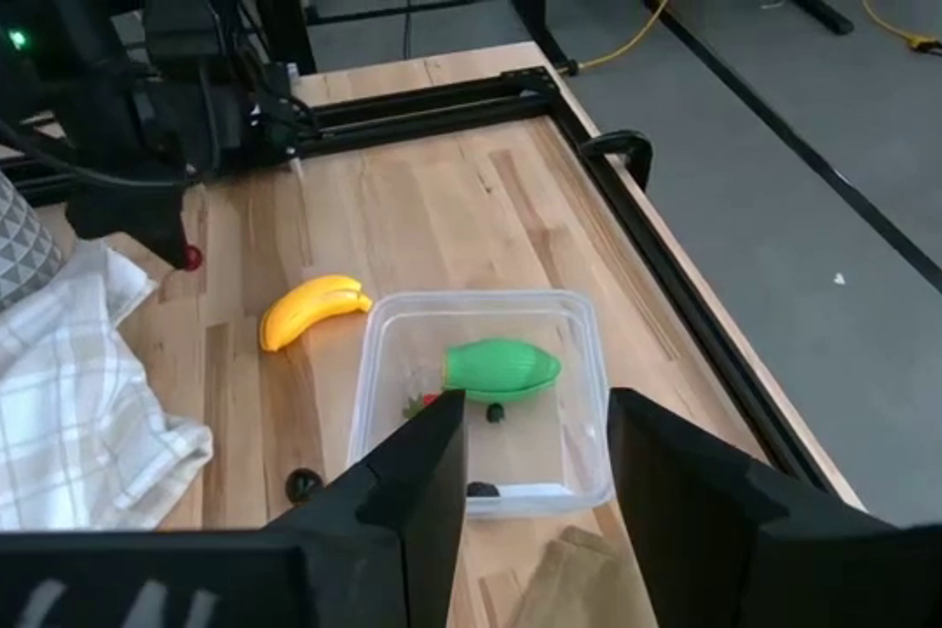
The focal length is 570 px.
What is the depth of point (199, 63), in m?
0.41
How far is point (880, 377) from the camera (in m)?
1.46
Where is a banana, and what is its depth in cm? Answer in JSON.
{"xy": [330, 295], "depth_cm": 48.9}
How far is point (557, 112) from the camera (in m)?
0.69
